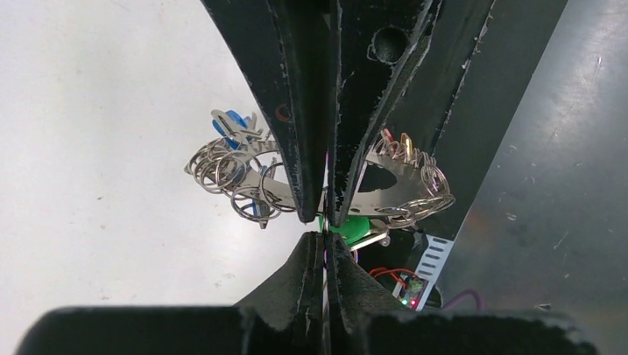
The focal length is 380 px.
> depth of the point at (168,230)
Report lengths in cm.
44.2 centimeters
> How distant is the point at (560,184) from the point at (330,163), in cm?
39.8 centimeters
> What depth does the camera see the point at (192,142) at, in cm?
41.0 centimeters
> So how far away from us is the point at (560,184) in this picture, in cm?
40.9 centimeters
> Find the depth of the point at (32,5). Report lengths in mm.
376 millimeters
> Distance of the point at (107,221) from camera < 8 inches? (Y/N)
N
